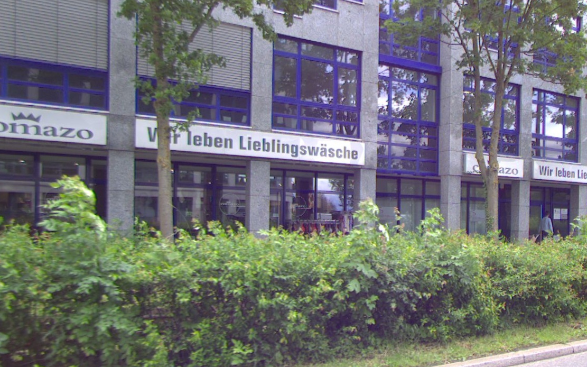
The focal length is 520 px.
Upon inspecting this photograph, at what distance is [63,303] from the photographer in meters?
4.66

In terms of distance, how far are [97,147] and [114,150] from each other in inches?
15.2

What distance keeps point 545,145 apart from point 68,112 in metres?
17.7

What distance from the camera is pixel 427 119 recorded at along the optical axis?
19.6 m

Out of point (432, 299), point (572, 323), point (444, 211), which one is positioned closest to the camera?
point (432, 299)

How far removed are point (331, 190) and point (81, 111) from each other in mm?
12739

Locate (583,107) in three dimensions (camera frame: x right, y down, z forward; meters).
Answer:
(12.85, -3.28, 21.93)

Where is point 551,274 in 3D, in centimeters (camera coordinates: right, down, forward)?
(346, 117, 654)

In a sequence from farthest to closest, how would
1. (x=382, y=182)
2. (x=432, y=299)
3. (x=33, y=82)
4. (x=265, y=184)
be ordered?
(x=382, y=182) > (x=265, y=184) > (x=33, y=82) > (x=432, y=299)

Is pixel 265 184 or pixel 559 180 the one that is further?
pixel 559 180

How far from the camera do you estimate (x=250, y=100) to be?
617 inches

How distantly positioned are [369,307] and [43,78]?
1106 centimetres

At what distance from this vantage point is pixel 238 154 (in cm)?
1524

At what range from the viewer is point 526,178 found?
2043cm

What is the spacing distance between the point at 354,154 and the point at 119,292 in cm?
1258

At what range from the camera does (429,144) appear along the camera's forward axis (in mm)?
18994

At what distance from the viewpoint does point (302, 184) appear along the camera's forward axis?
71.1ft

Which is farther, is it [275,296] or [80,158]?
[80,158]

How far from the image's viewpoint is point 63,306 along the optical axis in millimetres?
4541

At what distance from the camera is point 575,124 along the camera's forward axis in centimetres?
2175

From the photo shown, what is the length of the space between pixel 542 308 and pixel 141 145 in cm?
1075

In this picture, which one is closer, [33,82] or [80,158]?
[33,82]

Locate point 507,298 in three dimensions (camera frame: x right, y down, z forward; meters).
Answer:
(2.93, 1.51, 6.75)
